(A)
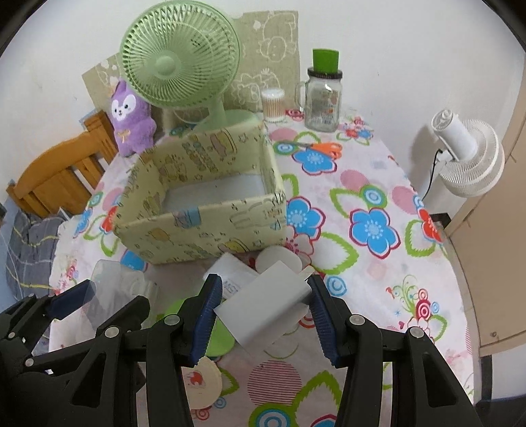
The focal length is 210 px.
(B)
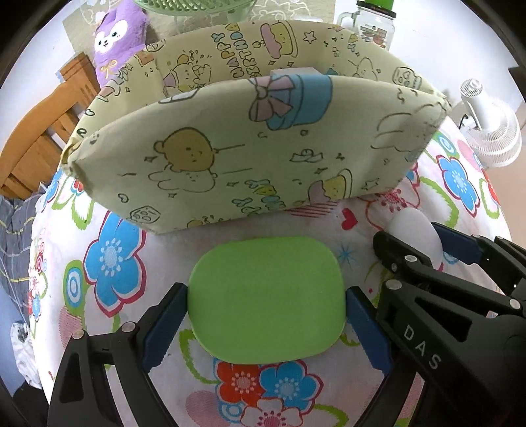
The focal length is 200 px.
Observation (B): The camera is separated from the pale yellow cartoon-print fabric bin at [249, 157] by 3.1 inches.
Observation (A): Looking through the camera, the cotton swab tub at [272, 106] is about 17.5 inches away.
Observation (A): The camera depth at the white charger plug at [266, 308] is 3.6 inches.
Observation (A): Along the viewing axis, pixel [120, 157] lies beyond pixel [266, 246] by 8.9 inches.
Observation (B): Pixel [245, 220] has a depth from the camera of 5.5 inches.
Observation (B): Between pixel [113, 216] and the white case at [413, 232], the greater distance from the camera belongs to pixel [113, 216].
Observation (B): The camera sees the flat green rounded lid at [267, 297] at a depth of 4.1 inches.
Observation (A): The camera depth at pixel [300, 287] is 3.9 inches.
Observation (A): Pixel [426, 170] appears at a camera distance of 27.8 inches.
